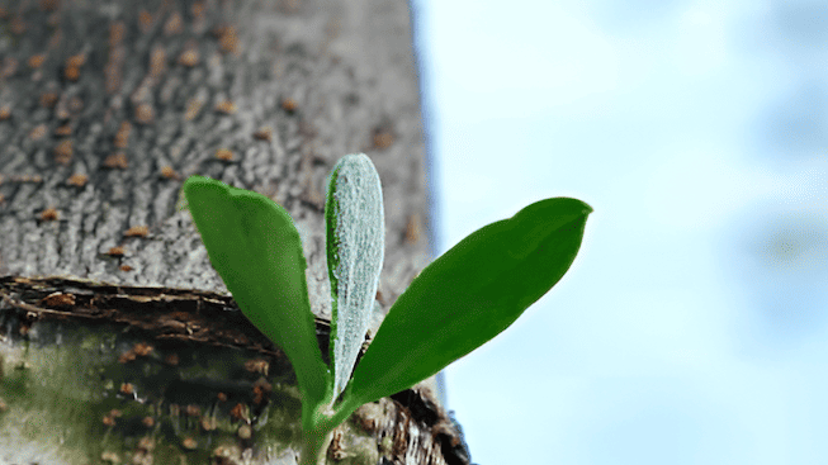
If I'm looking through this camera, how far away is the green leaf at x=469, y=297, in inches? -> 5.9 inches.
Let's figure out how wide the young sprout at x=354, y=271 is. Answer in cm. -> Around 3.6 centimeters, I'd say.
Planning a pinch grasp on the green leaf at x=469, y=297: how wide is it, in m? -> I'd say 0.010 meters.
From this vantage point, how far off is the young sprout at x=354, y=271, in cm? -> It's roughly 15.3 centimeters from the lens.
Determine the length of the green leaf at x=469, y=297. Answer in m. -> around 0.034 meters
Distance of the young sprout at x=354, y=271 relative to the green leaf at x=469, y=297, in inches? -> That's roughly 0.5 inches.
